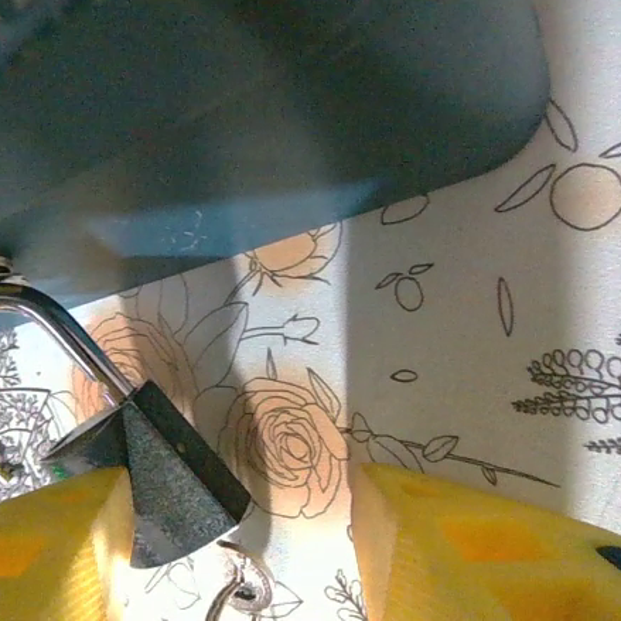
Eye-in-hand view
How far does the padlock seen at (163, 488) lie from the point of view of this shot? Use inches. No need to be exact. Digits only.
4
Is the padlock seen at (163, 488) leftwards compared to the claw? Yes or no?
yes
